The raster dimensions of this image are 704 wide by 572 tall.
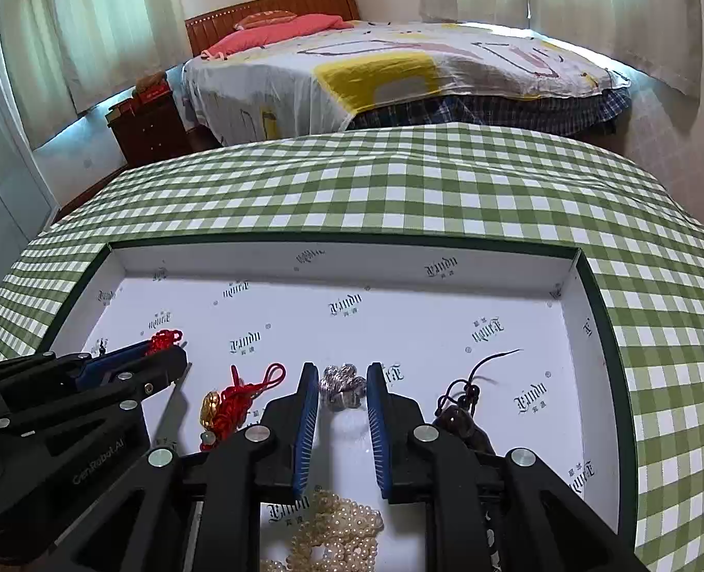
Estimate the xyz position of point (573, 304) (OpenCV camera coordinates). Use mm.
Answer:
(117, 9, 138)

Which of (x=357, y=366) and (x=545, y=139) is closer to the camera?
(x=357, y=366)

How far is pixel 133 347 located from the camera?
143mm

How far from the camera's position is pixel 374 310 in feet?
0.552

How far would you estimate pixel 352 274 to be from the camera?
178mm

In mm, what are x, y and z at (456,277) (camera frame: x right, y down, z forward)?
(56, -5, 165)

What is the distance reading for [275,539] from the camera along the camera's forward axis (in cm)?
9.6

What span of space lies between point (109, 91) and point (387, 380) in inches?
96.22

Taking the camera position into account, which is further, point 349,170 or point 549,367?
point 349,170

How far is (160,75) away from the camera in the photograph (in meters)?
1.414

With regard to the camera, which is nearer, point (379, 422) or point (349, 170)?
point (379, 422)

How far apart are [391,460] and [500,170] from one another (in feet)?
0.838

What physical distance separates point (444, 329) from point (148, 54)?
2428 mm

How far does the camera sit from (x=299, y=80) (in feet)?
1.319

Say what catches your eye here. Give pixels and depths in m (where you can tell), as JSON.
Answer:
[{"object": "dark corded pendant", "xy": [461, 410], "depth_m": 0.115}, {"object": "pearl necklace", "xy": [327, 554]}, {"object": "tray", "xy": [446, 256], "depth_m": 0.158}]

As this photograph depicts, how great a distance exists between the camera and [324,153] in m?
0.332

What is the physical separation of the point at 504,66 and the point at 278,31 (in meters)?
1.601

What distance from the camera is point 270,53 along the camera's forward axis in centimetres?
66.0
